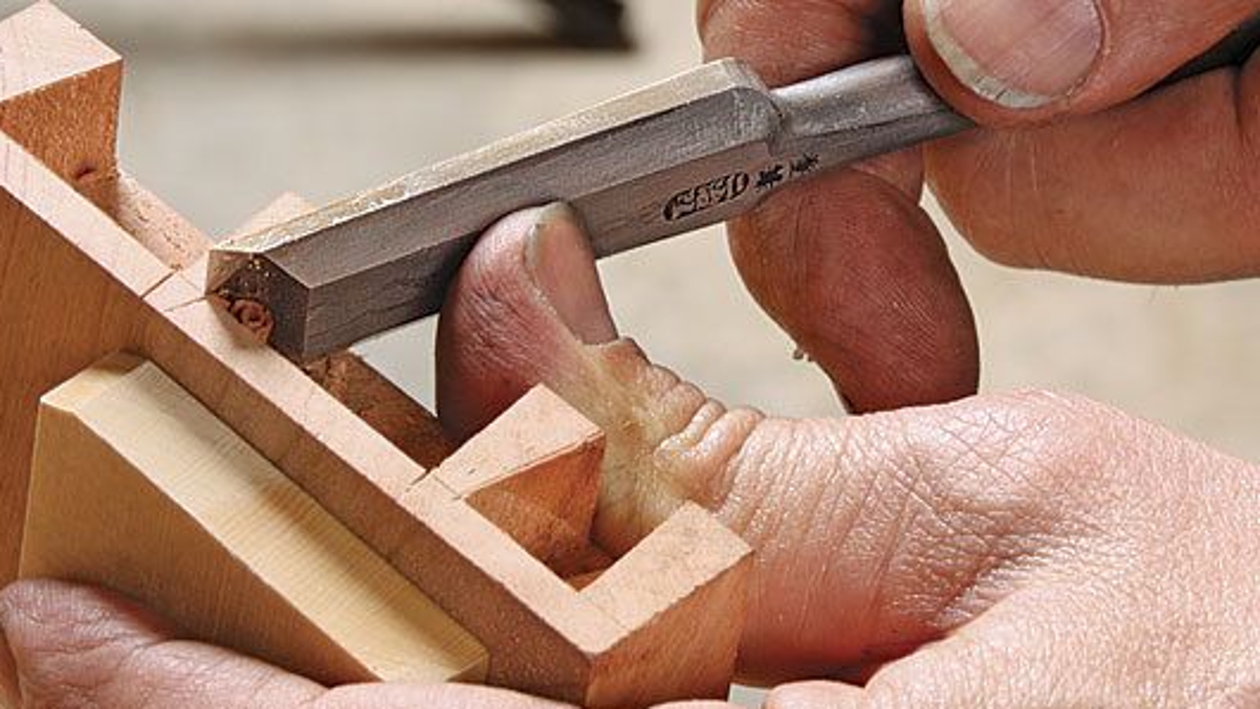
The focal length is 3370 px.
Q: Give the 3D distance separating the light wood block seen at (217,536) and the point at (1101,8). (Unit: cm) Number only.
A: 14.2
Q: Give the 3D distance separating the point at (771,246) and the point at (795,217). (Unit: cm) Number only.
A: 0.6
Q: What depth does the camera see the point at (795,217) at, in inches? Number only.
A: 17.8
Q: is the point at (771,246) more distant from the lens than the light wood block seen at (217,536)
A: Yes
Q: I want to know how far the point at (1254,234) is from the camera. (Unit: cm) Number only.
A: 46.6
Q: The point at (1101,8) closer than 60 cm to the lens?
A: Yes
